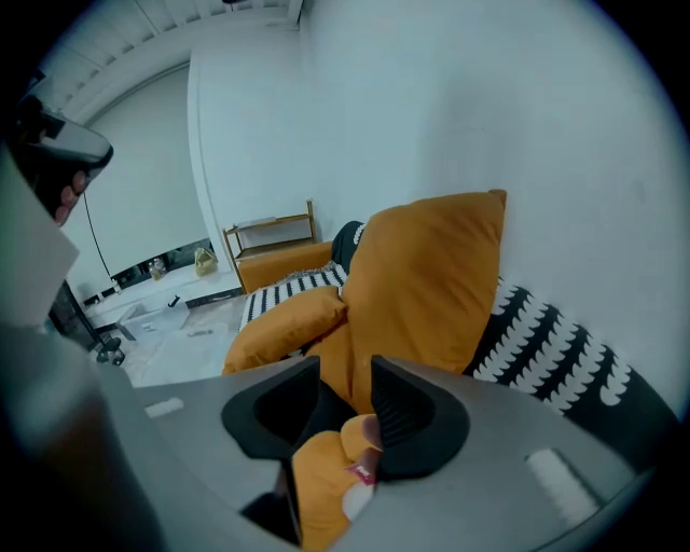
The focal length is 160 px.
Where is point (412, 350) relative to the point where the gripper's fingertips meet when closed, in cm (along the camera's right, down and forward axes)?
(11.0, 6.5, 12.6)

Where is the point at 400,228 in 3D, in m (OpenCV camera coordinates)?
(0.117, -0.104, 0.338)

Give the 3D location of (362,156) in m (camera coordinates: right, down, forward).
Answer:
(0.070, -0.522, 0.623)

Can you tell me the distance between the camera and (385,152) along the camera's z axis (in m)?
0.49

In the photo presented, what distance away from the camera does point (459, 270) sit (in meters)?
0.23

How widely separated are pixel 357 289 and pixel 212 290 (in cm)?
165.6

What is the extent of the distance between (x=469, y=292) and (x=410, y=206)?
235 mm

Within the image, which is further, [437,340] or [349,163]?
[349,163]

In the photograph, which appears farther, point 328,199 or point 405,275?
point 328,199

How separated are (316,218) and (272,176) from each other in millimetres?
519

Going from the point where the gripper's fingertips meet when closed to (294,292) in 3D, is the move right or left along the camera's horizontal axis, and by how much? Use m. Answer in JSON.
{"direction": "left", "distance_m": 0.242}

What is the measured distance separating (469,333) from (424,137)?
473mm

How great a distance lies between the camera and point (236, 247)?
128.3 centimetres

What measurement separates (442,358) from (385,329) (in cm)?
10.5

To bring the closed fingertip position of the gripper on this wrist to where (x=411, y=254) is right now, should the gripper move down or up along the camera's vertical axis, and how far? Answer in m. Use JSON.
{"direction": "up", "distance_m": 0.092}

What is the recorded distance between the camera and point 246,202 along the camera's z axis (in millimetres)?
1168

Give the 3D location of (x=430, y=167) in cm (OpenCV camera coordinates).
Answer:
(21.9, -28.2, 35.3)

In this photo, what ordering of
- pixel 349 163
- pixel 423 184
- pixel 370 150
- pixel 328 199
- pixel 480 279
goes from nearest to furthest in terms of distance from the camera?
pixel 480 279, pixel 423 184, pixel 370 150, pixel 349 163, pixel 328 199

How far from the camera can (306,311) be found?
0.36 m

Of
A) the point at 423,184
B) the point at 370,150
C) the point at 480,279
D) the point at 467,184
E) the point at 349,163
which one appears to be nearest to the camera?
the point at 480,279

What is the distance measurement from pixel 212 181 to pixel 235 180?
198mm

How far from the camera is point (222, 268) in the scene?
4.276 feet

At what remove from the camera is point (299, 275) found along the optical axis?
0.88 m

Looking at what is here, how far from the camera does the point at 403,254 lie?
12.03 inches

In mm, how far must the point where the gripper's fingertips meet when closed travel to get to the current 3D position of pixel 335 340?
283

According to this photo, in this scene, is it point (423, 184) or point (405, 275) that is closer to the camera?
point (405, 275)

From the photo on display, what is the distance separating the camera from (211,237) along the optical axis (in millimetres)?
1169
